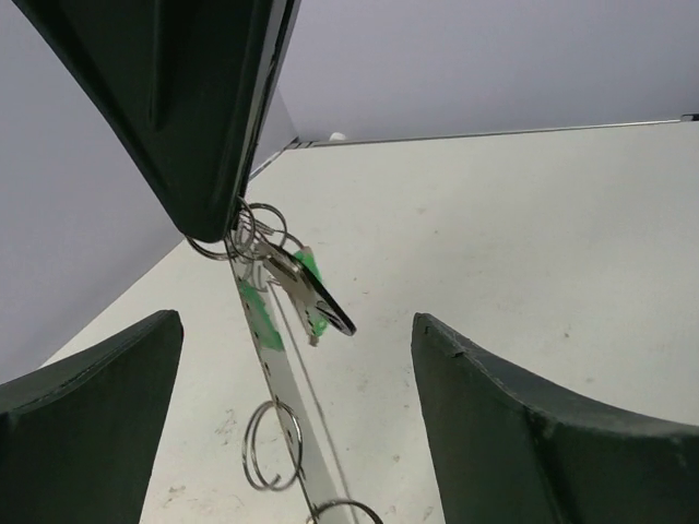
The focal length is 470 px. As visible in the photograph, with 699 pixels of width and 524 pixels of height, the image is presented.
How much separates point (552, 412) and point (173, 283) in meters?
0.64

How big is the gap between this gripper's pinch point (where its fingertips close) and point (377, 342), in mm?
296

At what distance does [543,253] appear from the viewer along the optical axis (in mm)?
459

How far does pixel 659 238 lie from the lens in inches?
16.88

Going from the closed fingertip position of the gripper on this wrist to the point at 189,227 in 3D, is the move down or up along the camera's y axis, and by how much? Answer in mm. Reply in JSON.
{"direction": "up", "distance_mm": 29}

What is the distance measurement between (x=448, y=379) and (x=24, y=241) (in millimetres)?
675

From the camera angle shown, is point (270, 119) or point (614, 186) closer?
point (614, 186)

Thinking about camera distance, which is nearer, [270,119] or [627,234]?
[627,234]

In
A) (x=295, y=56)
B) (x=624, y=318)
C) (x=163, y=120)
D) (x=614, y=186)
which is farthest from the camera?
(x=295, y=56)

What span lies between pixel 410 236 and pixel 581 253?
0.18m

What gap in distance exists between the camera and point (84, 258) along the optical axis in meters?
0.67

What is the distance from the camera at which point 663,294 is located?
382mm

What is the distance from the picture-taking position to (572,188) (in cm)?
52.4

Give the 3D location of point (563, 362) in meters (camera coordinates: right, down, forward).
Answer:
(0.157, 0.075, 0.360)

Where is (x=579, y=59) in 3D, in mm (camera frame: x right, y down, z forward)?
(294, -261, 632)

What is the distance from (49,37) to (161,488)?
0.38 meters

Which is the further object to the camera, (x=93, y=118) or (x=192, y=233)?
(x=93, y=118)

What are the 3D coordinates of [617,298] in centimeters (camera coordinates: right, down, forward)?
(21.2, 2.9, 39.2)

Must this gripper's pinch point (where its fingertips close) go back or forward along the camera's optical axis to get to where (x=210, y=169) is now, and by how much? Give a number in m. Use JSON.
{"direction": "back", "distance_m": 0.025}

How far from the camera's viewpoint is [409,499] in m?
0.31

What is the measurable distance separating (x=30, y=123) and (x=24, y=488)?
678 millimetres

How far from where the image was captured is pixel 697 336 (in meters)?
0.34

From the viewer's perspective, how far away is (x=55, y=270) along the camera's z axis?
0.64m

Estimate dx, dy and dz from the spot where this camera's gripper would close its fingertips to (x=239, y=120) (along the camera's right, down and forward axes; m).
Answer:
(-0.010, -0.054, -0.033)

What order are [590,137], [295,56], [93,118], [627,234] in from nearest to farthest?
[627,234], [590,137], [93,118], [295,56]

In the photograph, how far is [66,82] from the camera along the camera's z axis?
0.62 m

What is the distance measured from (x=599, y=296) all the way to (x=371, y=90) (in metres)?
0.56
